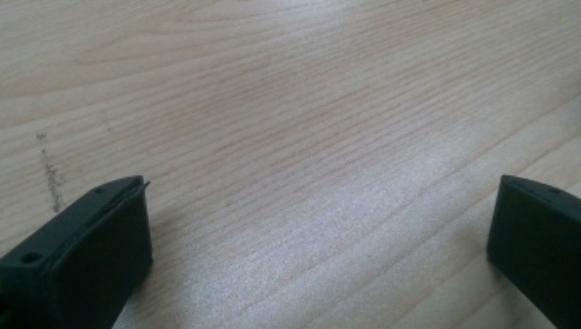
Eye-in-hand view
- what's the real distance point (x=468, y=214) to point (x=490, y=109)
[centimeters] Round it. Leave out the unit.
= 4
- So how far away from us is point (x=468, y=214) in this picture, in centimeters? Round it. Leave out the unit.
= 10
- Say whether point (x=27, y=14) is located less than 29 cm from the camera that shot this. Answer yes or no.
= yes
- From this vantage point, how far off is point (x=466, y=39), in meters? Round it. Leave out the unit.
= 0.13
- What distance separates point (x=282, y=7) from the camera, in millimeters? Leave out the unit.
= 141
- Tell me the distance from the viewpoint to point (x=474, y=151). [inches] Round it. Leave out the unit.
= 4
